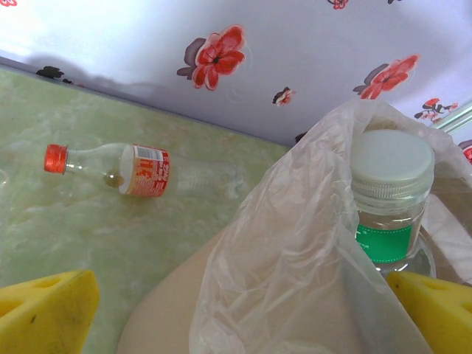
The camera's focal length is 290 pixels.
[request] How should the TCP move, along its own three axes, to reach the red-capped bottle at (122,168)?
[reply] left by 0.142 m, then down by 0.087 m, then forward by 0.235 m
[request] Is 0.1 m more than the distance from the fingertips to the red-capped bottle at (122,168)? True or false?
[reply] false
